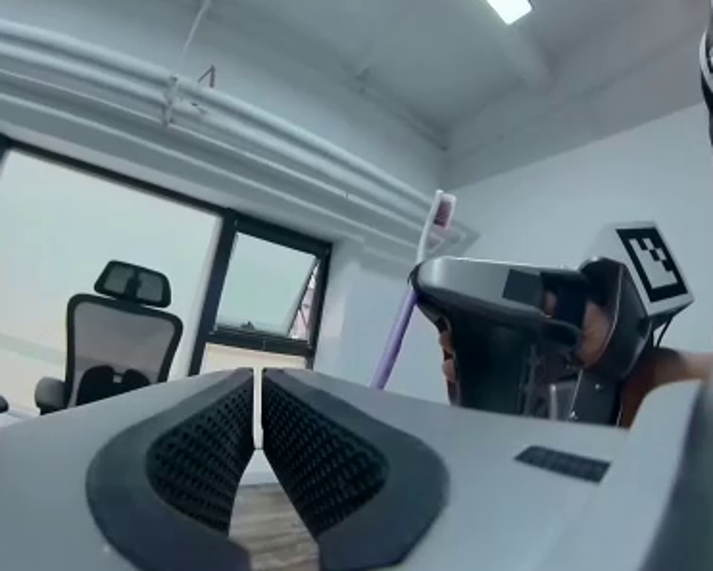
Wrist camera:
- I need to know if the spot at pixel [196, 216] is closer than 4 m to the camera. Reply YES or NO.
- YES.
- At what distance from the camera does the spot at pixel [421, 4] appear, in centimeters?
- Approximately 166.6 cm.
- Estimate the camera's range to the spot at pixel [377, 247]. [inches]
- Approximately 101.2 in.
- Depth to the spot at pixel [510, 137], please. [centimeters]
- Approximately 257.0 cm.
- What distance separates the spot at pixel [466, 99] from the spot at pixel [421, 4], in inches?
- Approximately 45.5 in.
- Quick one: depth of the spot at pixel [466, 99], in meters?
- Approximately 2.653 m.
